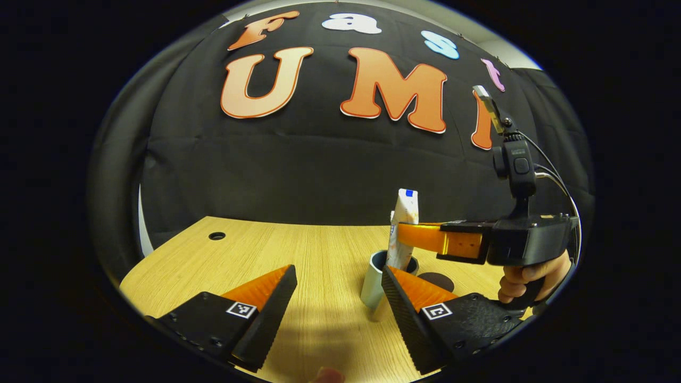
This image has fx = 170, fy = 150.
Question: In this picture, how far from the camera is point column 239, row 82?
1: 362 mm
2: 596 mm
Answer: 1

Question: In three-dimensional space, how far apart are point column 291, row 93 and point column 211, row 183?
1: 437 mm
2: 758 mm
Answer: 1

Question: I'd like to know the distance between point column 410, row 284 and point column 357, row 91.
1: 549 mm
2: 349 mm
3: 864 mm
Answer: 1

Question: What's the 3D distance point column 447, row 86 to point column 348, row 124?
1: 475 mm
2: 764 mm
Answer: 1

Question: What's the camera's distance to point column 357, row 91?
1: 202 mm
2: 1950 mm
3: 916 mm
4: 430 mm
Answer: 4

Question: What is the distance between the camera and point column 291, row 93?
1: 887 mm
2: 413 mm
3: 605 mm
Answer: 2

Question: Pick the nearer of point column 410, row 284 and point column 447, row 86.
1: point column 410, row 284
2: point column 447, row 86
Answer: 1

